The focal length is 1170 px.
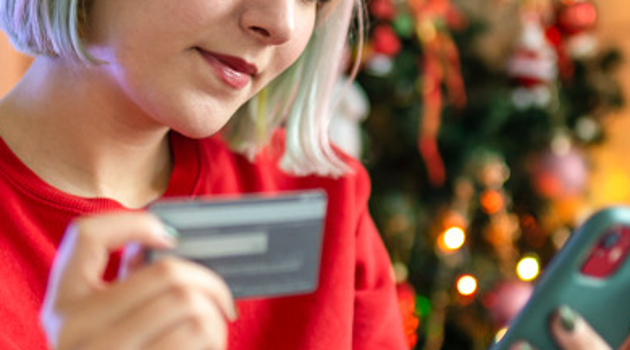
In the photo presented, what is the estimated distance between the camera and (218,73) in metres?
0.89

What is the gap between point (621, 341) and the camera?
0.71m

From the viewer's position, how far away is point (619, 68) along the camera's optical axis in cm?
238

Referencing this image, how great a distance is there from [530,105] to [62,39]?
52.3 inches

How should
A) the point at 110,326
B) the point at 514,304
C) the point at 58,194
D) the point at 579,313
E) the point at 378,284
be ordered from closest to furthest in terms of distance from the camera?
the point at 110,326 < the point at 579,313 < the point at 58,194 < the point at 378,284 < the point at 514,304

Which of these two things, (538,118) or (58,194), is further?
(538,118)

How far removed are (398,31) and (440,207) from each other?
0.31 meters

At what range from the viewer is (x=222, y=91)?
2.92ft

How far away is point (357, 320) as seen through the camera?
105cm

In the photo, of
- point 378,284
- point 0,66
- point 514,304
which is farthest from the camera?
point 514,304

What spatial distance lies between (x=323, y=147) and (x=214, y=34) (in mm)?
244

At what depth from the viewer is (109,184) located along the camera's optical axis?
0.98 meters

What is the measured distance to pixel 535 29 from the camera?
208cm

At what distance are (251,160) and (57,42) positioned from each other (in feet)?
0.77

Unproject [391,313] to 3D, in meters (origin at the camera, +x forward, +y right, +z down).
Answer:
(1.08, 0.07, 0.13)

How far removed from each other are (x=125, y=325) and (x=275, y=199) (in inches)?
4.1

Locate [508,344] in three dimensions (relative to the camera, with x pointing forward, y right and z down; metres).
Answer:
(0.67, 0.11, 0.10)

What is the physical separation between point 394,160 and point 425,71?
0.17 meters

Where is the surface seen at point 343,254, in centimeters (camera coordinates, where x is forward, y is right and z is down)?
(102, 2, 7)

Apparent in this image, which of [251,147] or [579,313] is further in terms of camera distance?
[251,147]

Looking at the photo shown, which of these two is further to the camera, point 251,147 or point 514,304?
point 514,304

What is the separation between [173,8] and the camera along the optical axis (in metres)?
0.86

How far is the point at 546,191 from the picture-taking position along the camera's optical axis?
2149 mm
